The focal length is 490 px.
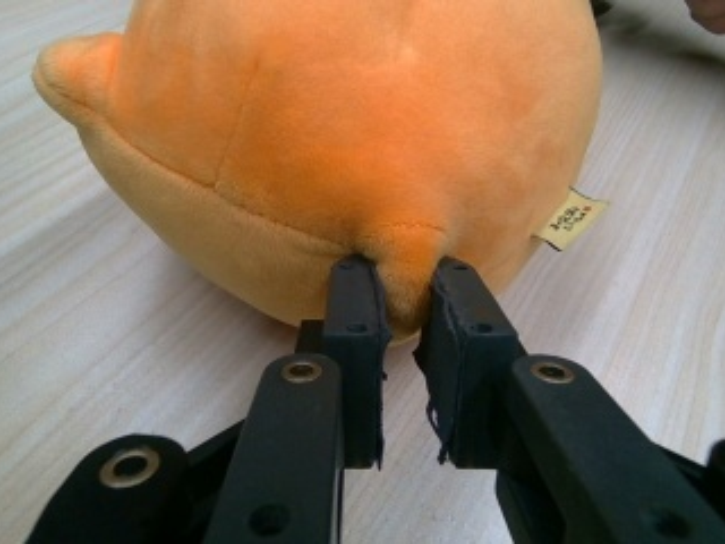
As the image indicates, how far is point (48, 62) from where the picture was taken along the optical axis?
0.10 metres

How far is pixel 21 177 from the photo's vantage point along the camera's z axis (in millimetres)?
175

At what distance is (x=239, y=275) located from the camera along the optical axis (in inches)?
4.33

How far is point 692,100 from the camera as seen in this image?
0.27 metres

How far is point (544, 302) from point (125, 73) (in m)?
0.14

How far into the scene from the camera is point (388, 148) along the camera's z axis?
9.0 centimetres

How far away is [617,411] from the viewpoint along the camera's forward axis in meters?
0.06

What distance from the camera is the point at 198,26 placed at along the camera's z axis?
3.55 inches

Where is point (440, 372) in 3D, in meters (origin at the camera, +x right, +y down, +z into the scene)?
(0.014, 0.018, 0.086)

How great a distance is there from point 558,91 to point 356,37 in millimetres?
44

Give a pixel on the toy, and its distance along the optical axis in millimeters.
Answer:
(354, 137), 89 millimeters

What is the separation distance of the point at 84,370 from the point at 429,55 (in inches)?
4.84

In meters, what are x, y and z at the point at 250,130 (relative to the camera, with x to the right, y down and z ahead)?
(-0.021, -0.026, 0.091)

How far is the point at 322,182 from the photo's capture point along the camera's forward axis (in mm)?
91

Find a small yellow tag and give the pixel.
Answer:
(569, 216)

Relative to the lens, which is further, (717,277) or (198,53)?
(717,277)

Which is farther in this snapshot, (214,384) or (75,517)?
(214,384)

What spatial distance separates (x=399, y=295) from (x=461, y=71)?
4.4 centimetres

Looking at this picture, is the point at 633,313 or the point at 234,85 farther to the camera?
the point at 633,313
